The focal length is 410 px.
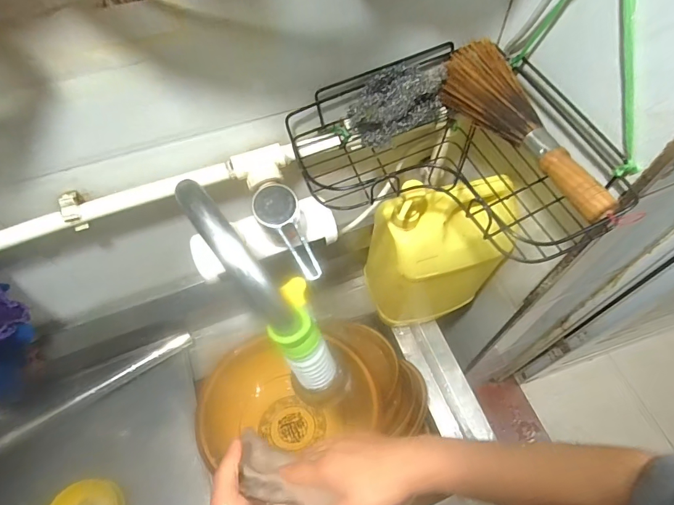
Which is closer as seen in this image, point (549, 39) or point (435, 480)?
point (435, 480)

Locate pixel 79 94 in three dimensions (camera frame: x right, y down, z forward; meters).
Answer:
(-0.228, -0.141, 0.375)

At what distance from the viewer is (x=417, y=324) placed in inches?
28.15

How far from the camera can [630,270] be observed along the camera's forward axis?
670 mm

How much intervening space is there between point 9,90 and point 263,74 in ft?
0.692

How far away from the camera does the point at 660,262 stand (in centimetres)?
62.7

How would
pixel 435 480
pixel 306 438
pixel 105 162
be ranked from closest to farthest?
pixel 435 480 < pixel 105 162 < pixel 306 438

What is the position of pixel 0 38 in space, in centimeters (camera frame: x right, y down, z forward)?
(-24.9, -15.9, 31.7)

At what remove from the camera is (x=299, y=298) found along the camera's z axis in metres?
0.269

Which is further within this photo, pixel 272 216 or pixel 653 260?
pixel 653 260

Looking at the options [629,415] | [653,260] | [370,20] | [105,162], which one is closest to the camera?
[370,20]

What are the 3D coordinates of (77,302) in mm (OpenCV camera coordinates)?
(-391, 77, 639)

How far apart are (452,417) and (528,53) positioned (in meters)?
0.523

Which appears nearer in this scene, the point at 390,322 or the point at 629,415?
the point at 390,322

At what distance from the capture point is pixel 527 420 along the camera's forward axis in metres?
1.303

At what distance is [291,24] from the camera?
387mm

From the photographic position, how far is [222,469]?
0.415m

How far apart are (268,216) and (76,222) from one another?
0.231 m

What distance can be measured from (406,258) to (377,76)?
22.1 centimetres

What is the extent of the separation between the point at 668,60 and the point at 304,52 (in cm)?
31.6

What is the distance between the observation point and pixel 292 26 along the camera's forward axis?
389mm

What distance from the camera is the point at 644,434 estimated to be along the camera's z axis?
4.200 ft

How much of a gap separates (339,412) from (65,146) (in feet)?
1.408
